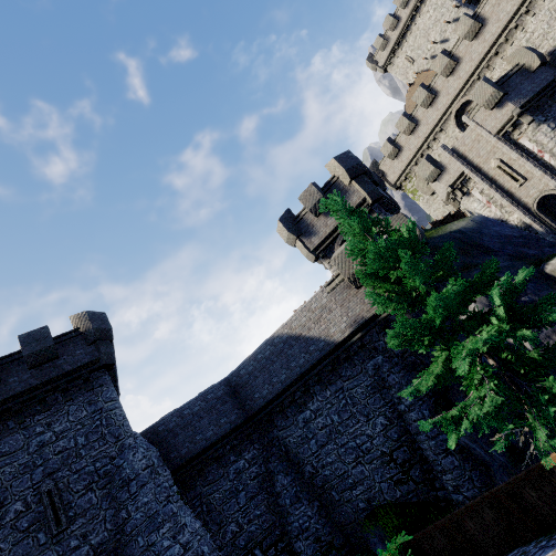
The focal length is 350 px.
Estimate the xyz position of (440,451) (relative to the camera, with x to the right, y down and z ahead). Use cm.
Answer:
(624, 665, 1448)

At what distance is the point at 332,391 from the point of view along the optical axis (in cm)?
1828

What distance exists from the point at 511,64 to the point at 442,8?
2162 centimetres

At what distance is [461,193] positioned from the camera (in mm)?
29870

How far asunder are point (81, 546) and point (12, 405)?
6755 millimetres

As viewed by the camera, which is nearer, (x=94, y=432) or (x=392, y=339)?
(x=392, y=339)

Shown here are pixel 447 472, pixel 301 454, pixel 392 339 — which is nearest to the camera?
pixel 392 339

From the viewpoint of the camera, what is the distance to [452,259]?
11.0 m

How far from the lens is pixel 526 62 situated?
81.3 feet

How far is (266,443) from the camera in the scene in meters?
20.2

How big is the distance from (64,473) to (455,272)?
18.0 metres

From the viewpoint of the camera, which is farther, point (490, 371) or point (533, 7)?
point (533, 7)

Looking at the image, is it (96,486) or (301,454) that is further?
(301,454)

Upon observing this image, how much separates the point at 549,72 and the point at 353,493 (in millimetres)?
29633

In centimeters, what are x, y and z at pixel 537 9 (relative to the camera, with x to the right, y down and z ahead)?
(1883, -1956, 2523)

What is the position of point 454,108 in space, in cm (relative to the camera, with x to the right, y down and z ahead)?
(1595, -1538, 3173)

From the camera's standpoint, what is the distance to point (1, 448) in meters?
15.7

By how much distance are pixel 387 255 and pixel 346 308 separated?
259 inches

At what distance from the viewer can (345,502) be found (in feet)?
59.1

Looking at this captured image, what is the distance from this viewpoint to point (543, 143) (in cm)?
2481

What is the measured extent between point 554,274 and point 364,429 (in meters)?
10.4

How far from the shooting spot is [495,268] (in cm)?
1048

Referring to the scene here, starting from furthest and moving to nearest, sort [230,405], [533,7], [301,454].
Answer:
[533,7]
[230,405]
[301,454]
